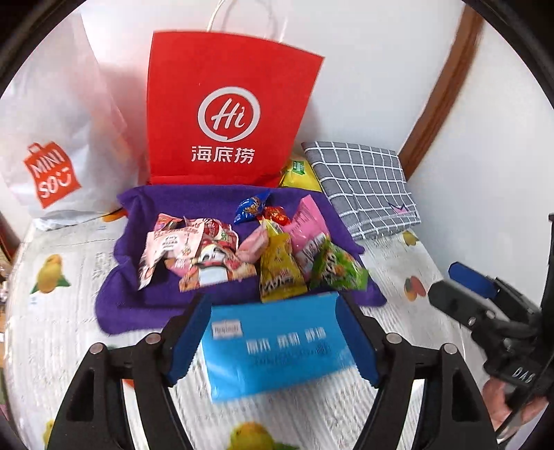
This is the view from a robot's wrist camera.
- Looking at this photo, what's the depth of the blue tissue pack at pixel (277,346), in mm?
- 171mm
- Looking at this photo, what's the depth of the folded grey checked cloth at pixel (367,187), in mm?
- 452mm
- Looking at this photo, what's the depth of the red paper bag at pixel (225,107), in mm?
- 236mm
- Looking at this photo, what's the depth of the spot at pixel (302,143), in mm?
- 420mm
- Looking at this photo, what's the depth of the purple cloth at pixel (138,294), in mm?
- 207mm
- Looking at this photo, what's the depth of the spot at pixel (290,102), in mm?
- 256mm
